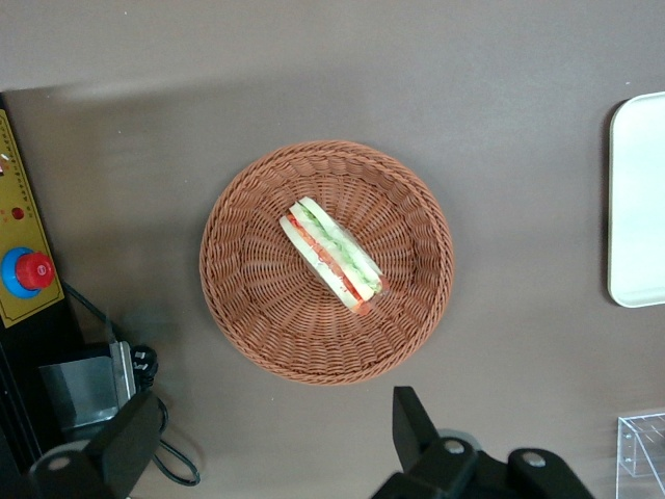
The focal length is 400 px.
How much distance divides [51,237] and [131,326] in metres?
0.152

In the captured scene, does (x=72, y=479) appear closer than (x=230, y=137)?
Yes

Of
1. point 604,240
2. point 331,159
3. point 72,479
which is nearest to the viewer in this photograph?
point 72,479

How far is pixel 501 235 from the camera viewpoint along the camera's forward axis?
1.698 ft

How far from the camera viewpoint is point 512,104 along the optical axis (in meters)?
0.480

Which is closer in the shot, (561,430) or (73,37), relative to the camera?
(73,37)

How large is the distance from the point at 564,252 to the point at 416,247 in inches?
7.87

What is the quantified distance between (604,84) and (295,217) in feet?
1.306

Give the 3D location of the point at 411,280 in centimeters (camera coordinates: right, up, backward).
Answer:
(9.9, -3.3, -52.1)

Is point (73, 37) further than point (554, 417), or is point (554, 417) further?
point (554, 417)

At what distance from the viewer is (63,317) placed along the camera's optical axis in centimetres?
51.5

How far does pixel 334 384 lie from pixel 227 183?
0.935ft

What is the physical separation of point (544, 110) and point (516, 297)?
0.238 metres

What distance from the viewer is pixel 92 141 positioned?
488mm

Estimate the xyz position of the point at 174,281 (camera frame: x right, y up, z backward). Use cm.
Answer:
(-21.3, -3.5, -53.0)

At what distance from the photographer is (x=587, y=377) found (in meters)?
0.566

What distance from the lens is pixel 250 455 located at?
0.594 metres

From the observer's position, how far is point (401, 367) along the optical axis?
56.1 cm

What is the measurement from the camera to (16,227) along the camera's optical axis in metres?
0.453

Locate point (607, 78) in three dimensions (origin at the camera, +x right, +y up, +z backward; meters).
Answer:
(0.321, 0.208, -0.474)

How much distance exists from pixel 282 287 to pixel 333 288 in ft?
0.398

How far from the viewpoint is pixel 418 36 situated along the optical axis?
46.2cm

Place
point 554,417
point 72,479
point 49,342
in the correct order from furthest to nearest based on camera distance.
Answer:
point 554,417 → point 49,342 → point 72,479
